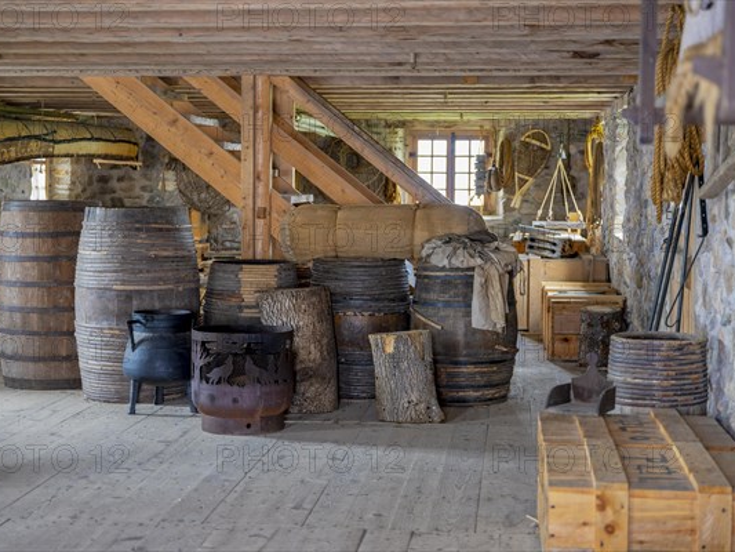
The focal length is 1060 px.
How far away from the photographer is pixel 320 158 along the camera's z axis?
8.39m

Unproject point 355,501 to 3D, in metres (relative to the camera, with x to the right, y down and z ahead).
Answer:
(-0.06, 1.04, 4.91)

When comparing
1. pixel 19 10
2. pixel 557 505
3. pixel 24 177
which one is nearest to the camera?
pixel 557 505

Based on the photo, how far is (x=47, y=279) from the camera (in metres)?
7.18

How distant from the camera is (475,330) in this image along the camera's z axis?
6.87 metres

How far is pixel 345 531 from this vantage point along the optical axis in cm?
448

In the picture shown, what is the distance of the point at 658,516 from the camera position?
140 inches

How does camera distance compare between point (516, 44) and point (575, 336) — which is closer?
point (516, 44)

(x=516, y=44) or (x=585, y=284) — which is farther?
(x=585, y=284)

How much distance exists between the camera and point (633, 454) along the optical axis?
3.98 meters

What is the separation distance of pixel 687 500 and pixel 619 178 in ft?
22.9

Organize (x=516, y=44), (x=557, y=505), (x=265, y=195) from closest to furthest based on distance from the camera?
(x=557, y=505) → (x=516, y=44) → (x=265, y=195)

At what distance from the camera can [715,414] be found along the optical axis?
466cm

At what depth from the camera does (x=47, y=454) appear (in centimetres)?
565

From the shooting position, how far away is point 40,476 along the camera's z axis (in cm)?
524

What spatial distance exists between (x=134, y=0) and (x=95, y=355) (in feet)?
8.52

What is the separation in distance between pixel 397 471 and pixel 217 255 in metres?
7.71

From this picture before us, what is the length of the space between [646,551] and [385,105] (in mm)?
8132

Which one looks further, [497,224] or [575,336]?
[497,224]

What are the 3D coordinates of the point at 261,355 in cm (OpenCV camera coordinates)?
(-60, 45, 600)

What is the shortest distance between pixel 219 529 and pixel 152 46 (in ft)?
11.8

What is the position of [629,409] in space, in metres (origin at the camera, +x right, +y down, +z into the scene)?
(1.17, 0.59, 4.75)

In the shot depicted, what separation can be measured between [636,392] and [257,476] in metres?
1.90
